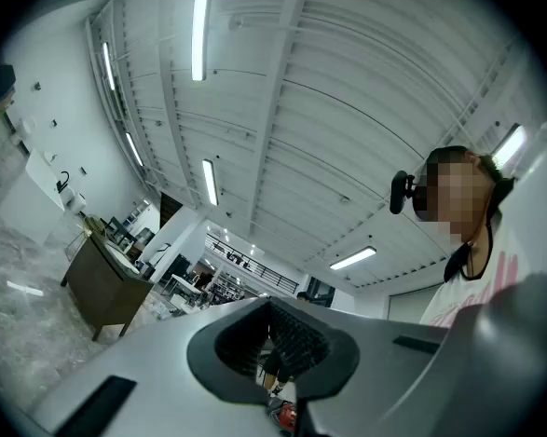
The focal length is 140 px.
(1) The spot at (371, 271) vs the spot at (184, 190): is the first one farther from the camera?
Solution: no
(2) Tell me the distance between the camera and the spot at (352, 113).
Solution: Looks like 1.13 m.
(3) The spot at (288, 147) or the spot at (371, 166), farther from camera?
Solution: The more distant is the spot at (288, 147).
